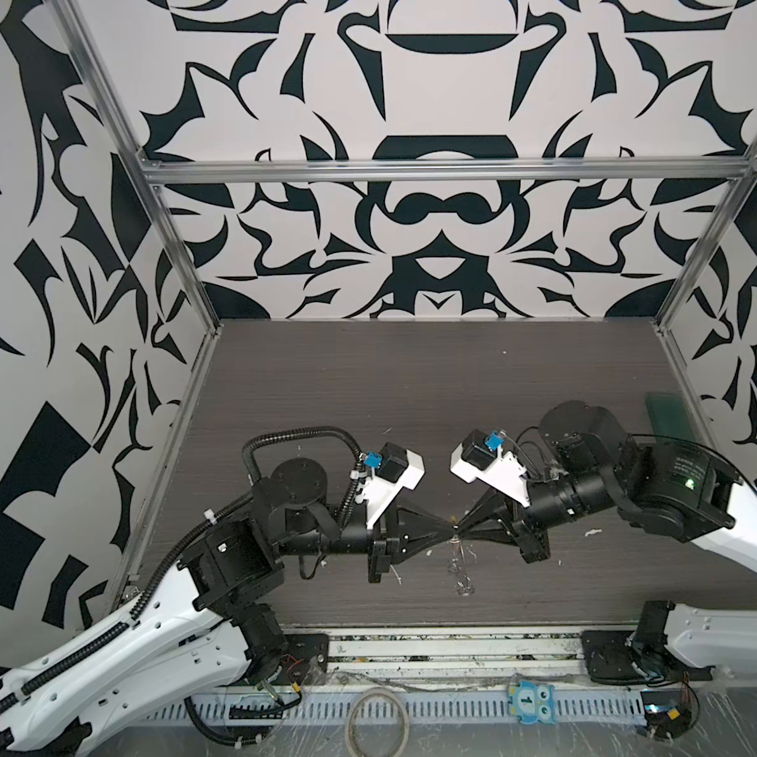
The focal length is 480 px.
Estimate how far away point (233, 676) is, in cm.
61.9
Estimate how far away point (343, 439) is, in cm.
50.0
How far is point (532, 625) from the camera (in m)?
0.802
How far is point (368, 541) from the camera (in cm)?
52.9
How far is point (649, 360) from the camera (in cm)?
119.7
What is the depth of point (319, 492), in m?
0.472
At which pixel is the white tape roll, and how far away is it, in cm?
(376, 690), 72.4 cm
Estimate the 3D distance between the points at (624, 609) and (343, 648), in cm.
47.3
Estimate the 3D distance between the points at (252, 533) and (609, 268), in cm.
100.5
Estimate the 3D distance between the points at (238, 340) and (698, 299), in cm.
114.4
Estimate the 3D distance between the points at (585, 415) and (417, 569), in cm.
52.7
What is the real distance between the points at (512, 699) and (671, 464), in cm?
49.2
